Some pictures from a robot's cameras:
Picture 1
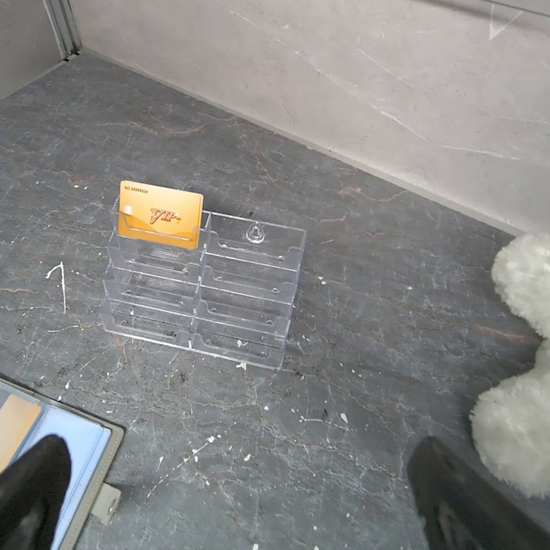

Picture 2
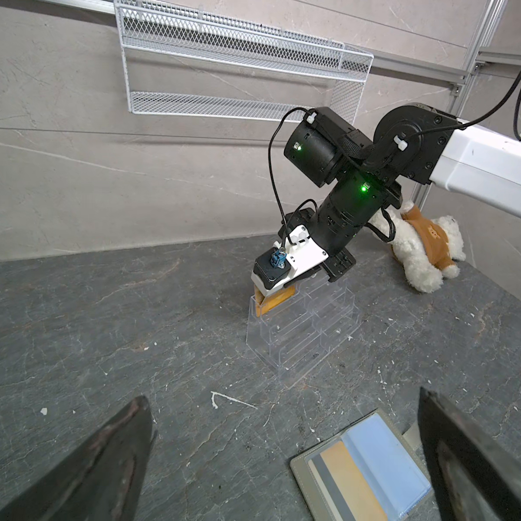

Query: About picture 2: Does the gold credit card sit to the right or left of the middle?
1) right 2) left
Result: 1
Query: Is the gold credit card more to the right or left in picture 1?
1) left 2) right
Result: 1
